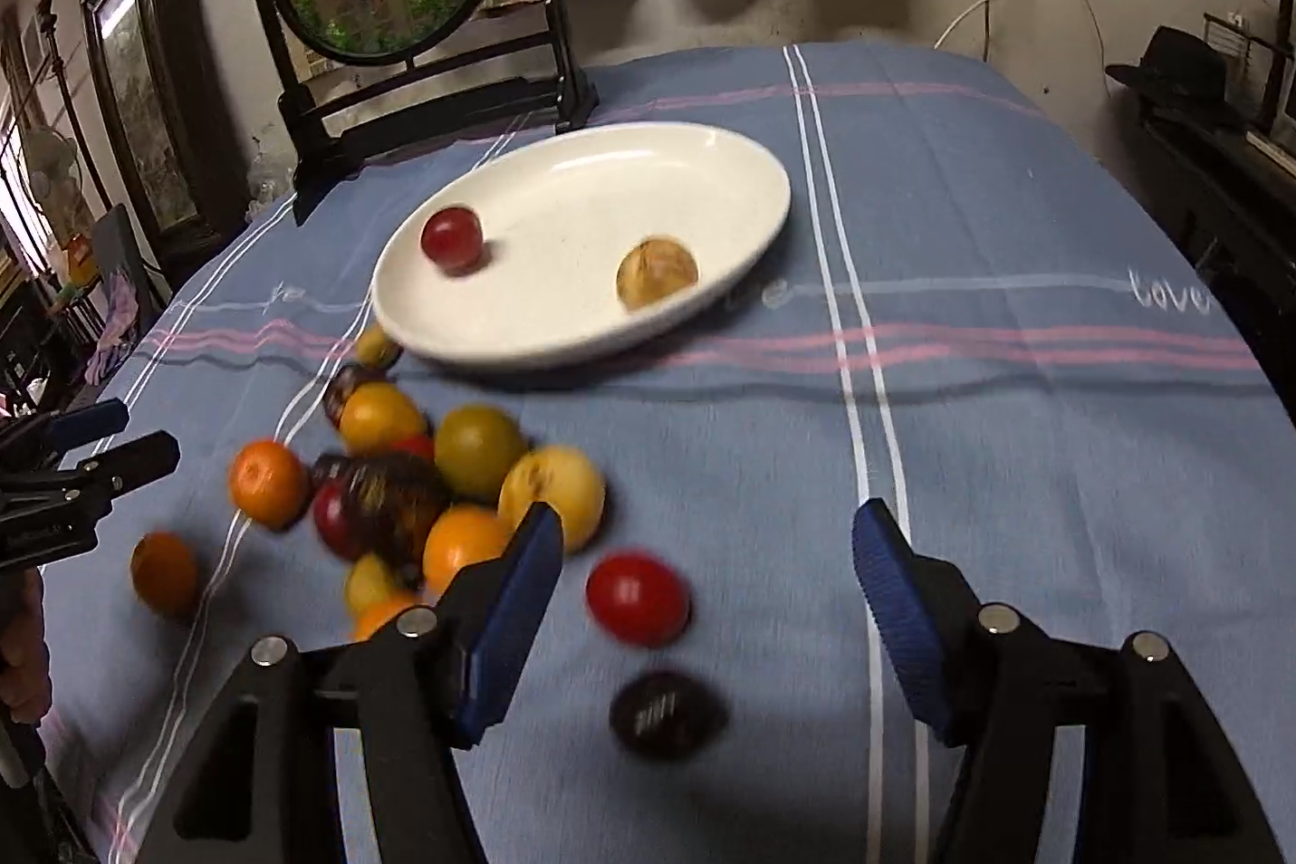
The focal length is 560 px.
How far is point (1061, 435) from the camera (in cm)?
18.4
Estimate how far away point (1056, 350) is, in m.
0.212
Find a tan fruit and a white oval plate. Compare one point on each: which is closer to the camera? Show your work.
Tan fruit: at (657, 272), depth ~ 25.0 cm
White oval plate: at (719, 177), depth ~ 34.9 cm
Comparison: 25.0 < 34.9
Answer: tan fruit
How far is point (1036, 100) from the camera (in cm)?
97.3
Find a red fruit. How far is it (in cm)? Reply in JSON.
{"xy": [454, 237], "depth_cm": 29.7}
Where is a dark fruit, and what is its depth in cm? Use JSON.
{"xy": [667, 715], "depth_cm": 12.8}
